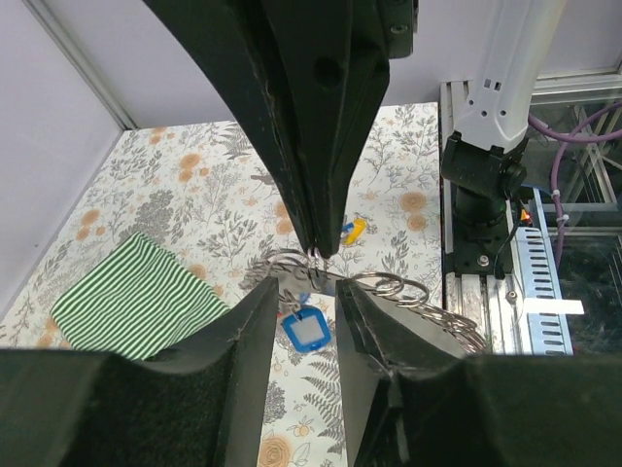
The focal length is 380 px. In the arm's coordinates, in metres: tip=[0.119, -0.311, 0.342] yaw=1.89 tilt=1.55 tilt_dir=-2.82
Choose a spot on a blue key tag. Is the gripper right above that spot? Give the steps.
Blue key tag: pixel (305, 326)
Spot straight below the gripper: (377, 443)
Error right in the image ≈ -0.009 m
Error up in the image ≈ 0.003 m
Image right, in the arm's axes = (cos(yaw), sin(yaw)) = (cos(1.89), sin(1.89)) = (-0.314, 0.949)
Image up, in the arm's axes = (-sin(yaw), cos(yaw)) = (-0.949, -0.314)
Move = error right × image right + error up × image up = -0.009 × (-0.314, 0.949) + 0.003 × (-0.949, -0.314) = (0.000, -0.009) m
Target = tip + move = (0.119, -0.311) + (0.000, -0.009) = (0.119, -0.320) m
Length of the move = √(0.000² + (-0.009)²) = 0.009 m
Lined up (within 0.02 m)? 0.009 < 0.02, so yes
